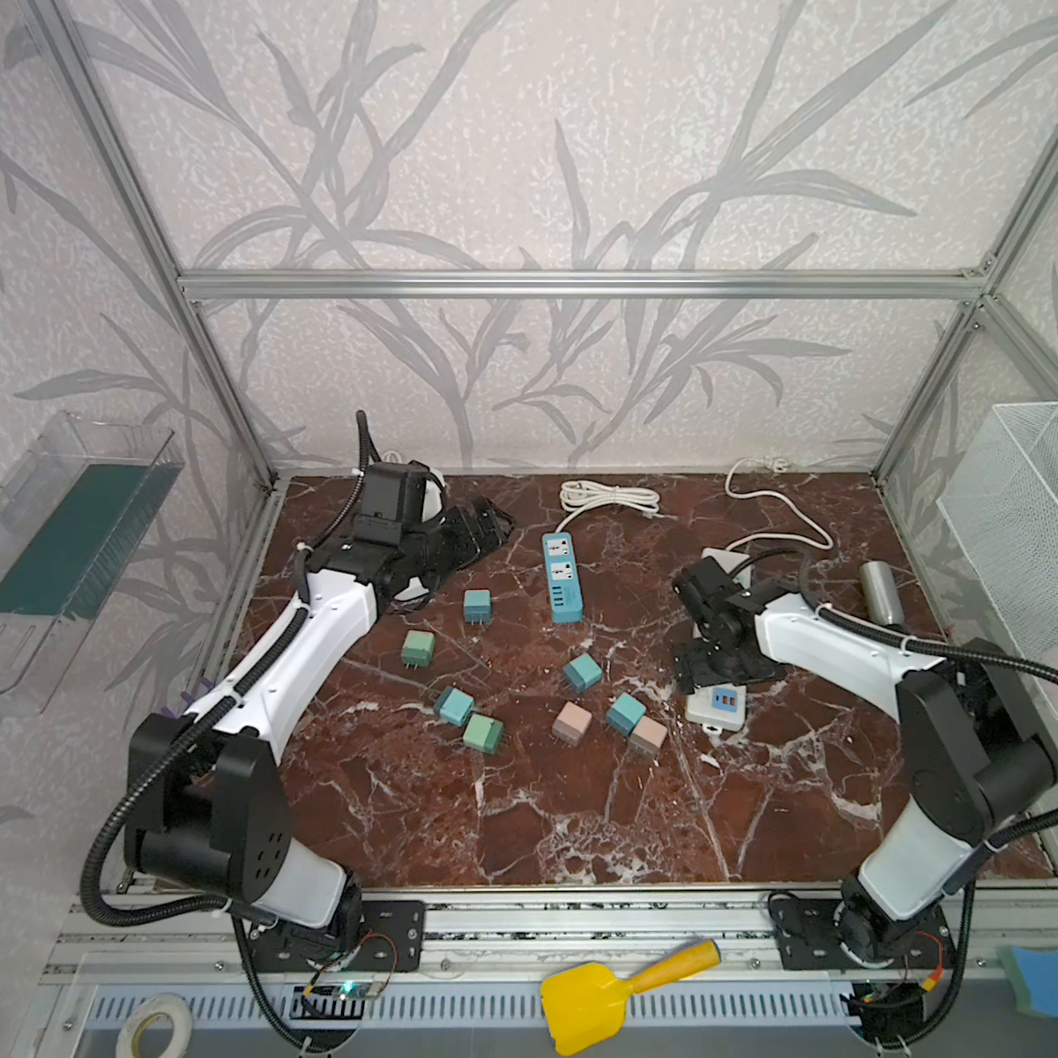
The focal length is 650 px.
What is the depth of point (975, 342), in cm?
103.0
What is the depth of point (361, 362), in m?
1.104
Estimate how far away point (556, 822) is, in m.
0.845
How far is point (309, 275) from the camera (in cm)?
96.7
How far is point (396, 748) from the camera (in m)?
0.908
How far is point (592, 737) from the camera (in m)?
0.915
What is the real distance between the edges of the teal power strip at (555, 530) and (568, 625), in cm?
16.7
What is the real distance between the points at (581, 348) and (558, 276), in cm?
14.0
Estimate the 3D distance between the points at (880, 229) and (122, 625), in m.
1.200
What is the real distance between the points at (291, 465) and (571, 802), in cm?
83.8
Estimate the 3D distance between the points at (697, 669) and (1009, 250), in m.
0.740
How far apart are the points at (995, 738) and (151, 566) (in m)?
1.030
